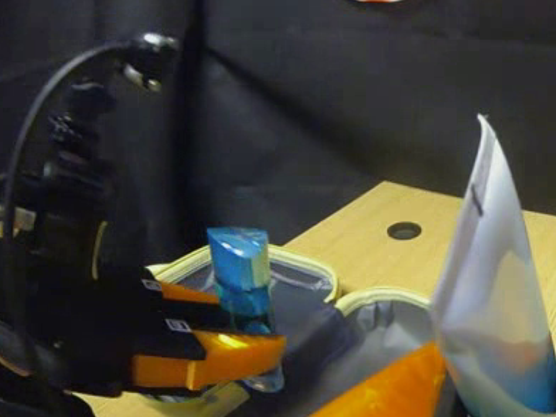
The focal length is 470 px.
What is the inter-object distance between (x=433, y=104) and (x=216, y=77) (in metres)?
0.495

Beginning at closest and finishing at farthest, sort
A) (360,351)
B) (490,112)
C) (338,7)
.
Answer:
(360,351)
(490,112)
(338,7)

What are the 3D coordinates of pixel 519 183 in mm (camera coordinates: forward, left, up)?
(601, -353, 37)

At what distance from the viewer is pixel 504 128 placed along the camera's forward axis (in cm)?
55.7

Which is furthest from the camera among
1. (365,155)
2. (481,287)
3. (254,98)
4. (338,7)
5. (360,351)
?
(254,98)

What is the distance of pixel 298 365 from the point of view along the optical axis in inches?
16.58

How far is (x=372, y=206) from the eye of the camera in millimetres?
780

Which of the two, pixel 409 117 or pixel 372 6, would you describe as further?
pixel 409 117

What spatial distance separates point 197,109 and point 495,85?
636mm

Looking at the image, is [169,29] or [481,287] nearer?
[481,287]

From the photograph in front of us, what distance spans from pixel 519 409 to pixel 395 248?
0.568 m

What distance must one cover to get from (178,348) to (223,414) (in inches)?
5.74

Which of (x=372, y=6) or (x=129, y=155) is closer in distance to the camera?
(x=372, y=6)

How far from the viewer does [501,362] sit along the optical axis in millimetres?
93

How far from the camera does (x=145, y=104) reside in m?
0.850

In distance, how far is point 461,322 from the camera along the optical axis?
8.9 centimetres

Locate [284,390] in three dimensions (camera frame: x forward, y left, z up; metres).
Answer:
(0.411, 0.014, -0.193)

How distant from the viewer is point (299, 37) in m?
0.747

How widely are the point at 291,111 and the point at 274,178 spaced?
17.4 cm

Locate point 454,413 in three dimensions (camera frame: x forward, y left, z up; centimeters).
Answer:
(10.1, -3.7, -6.1)

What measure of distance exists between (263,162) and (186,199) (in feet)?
0.636

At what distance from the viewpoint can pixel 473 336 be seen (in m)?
0.090

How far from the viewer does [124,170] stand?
0.859 meters
